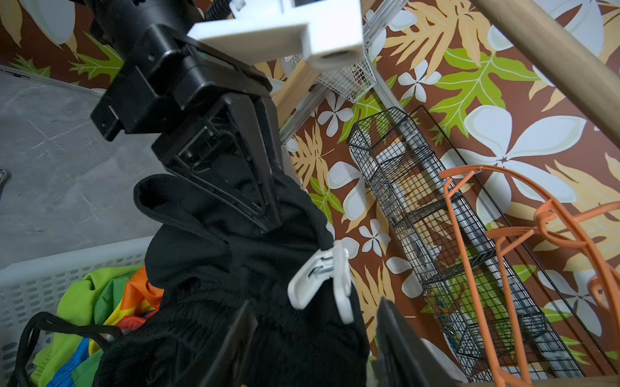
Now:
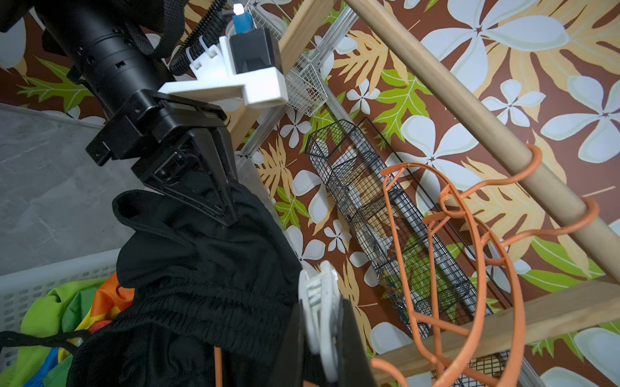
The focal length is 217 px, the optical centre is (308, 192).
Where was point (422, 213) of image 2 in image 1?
[484, 224]
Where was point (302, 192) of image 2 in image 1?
[337, 185]
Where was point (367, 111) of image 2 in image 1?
[422, 99]
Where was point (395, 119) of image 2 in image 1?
[458, 109]
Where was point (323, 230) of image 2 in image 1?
[358, 228]
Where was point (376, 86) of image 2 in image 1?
[436, 69]
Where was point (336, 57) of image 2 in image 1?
[389, 35]
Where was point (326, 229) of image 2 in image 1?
[362, 228]
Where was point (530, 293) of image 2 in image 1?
out of view
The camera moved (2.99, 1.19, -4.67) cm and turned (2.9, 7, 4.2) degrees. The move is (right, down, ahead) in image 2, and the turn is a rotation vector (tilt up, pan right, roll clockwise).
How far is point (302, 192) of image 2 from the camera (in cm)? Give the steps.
Same point in image 1: (337, 185)
Lens distortion: small
Without the rotation = (337, 185) rotated by (-2.9, -7, -4.2) degrees = (310, 195)
Shift in x = 310 - 302 = 8 px, too small to triangulate
Depth by eye ≈ 77.5 cm
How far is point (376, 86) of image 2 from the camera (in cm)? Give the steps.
Same point in image 1: (436, 69)
Lens distortion: small, but non-square pixels can throw off triangulation
Depth by eye ≈ 62.1 cm
